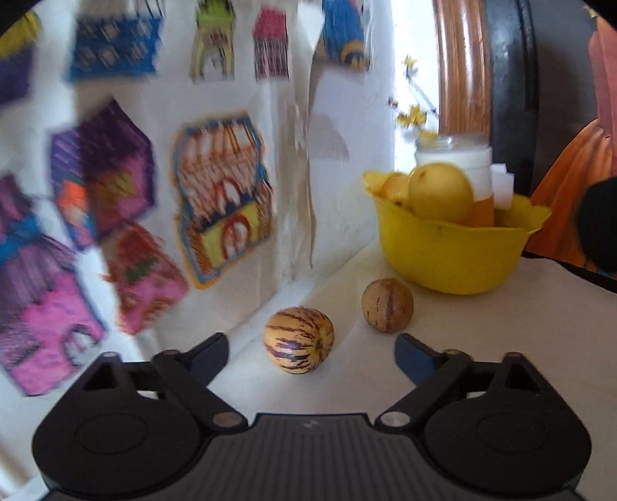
<question>The white table @ (482,328) vs the big yellow fruit @ (439,190): is the first one farther from the camera?</question>
<answer>yes</answer>
<question>Quick one: the yellow bowl @ (455,258) or the surface at (307,241), which is farther out from the camera? Reply in plain English.</question>
<answer>Of the two, the surface at (307,241) and the yellow bowl @ (455,258), the farther is the surface at (307,241).</answer>
<question>What's the camera depth reading for the brown fruit @ (387,305)? Reply in plain English.</question>
<answer>Looking through the camera, the brown fruit @ (387,305) is about 0.233 metres away.</answer>
<question>farther from camera: the surface at (68,247) than the striped fruit @ (299,340)?</question>
<answer>no</answer>
<question>Camera-to-surface at (273,23) range? Reply in plain English.</question>
<answer>The surface at (273,23) lies at roughly 0.152 metres from the camera.</answer>
<question>The white table @ (482,328) is how far from the jar @ (458,154)? Reply in plain English.</question>
<answer>From the jar @ (458,154) to the white table @ (482,328) it is 0.164 metres.</answer>
